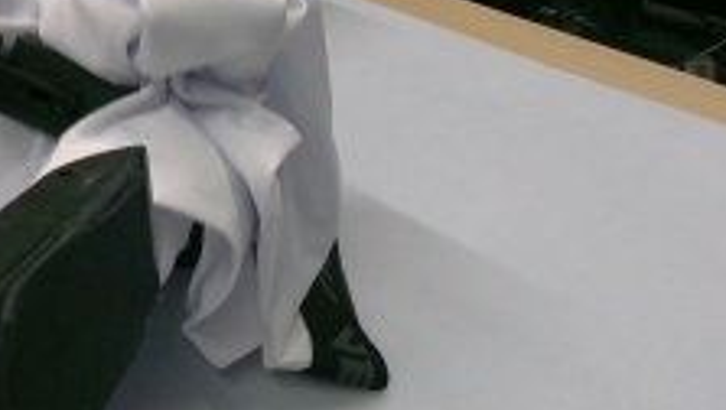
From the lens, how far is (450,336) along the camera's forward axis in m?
0.302

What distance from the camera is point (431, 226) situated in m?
0.357

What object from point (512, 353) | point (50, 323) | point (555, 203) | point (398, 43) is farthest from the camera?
point (398, 43)

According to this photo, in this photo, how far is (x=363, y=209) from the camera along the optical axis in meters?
0.366

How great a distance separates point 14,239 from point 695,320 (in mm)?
302

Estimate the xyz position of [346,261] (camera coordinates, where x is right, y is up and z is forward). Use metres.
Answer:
(-0.007, -0.026, 0.337)

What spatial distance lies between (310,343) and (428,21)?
392mm

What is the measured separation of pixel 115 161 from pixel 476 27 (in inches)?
21.10

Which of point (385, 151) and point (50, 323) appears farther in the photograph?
point (385, 151)

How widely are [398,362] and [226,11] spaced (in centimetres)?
15.9

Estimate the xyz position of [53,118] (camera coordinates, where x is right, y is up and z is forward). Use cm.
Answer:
(-9.1, 2.6, 21.3)

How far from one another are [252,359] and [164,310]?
0.048 metres

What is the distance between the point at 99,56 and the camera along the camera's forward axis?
0.212 m

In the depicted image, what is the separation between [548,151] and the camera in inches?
16.07

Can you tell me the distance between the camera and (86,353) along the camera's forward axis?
0.075 m

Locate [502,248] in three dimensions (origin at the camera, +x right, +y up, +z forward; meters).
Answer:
(0.068, -0.021, 0.343)

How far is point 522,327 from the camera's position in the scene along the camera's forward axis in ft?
1.005

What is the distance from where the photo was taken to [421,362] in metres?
0.292

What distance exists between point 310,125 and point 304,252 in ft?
0.146

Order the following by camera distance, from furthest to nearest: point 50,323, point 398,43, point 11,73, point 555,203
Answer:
point 398,43 > point 555,203 > point 11,73 > point 50,323

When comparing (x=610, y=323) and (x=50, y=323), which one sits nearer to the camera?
(x=50, y=323)

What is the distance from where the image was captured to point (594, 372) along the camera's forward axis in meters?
0.288

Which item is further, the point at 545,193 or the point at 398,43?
the point at 398,43
